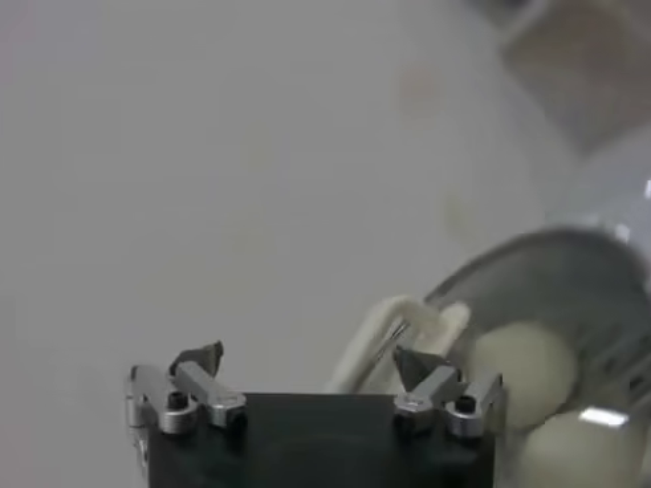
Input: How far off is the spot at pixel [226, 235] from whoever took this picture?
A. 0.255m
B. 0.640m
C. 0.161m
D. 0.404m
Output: B
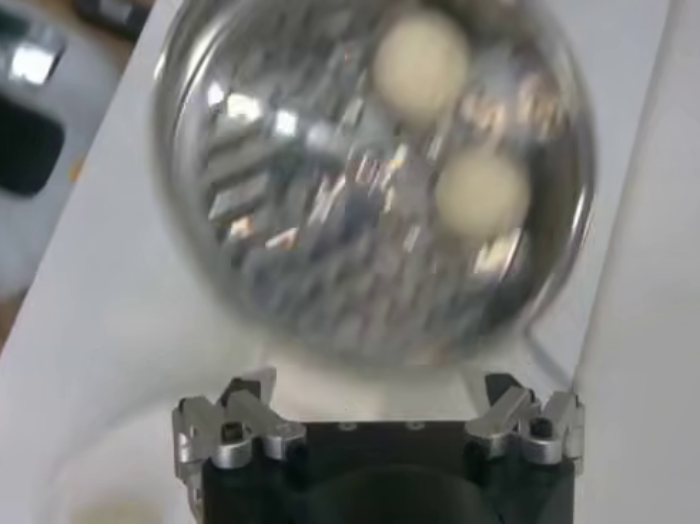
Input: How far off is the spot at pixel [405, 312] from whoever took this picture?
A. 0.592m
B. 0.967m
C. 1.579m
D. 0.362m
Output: D
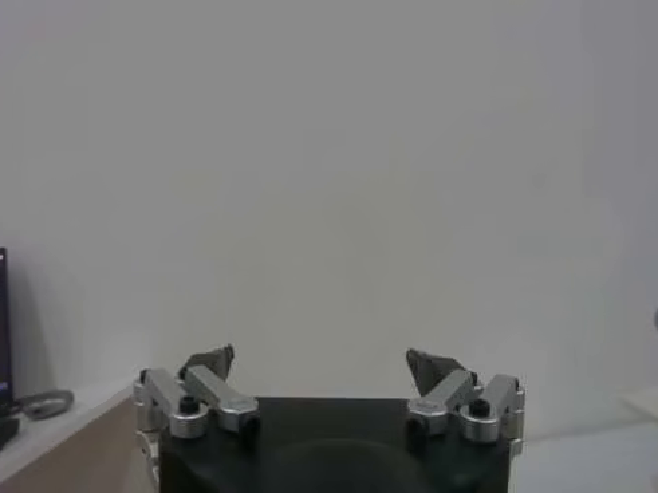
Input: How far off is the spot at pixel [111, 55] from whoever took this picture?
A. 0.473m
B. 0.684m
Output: B
